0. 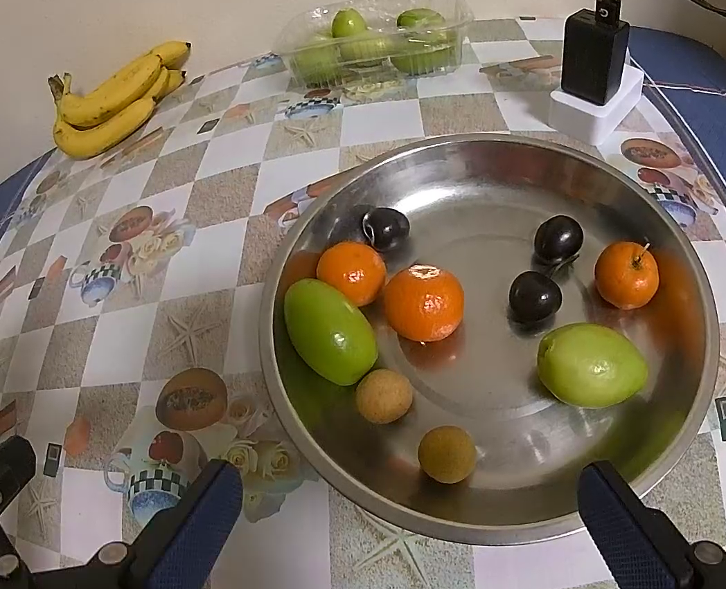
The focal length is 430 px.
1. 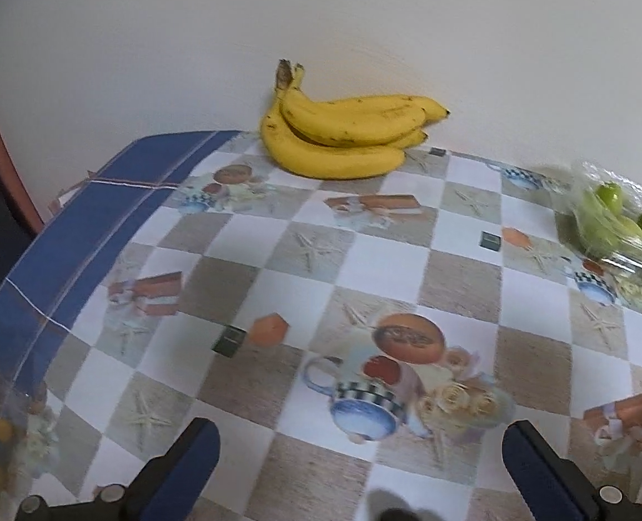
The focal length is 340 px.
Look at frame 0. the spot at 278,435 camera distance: 0.210 m
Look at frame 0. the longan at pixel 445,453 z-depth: 0.170 m
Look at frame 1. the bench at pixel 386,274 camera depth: 0.276 m
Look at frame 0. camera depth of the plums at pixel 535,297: 0.201 m
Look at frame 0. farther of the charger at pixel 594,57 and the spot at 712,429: The charger at pixel 594,57
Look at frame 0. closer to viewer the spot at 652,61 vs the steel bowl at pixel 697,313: The steel bowl at pixel 697,313
